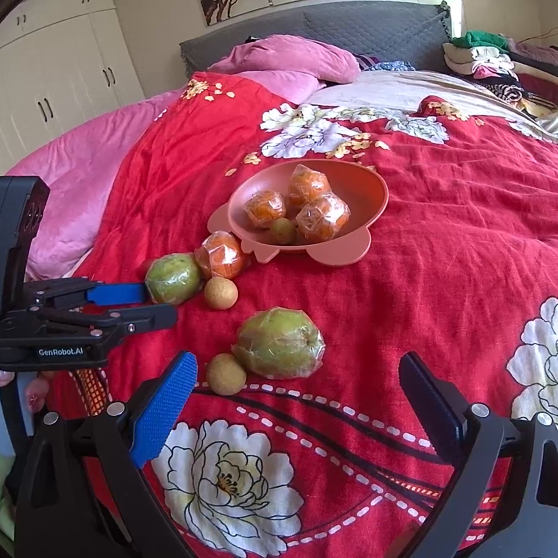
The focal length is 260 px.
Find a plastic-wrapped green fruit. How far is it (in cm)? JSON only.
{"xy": [280, 344], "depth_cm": 13.5}
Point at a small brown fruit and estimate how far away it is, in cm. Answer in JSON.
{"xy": [225, 372], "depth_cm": 14.6}
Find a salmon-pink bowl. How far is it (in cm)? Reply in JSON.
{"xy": [354, 183], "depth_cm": 24.0}
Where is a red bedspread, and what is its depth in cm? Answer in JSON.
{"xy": [504, 268], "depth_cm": 14.0}
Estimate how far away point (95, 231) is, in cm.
32.8
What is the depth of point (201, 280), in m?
0.21
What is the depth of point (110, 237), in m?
0.32
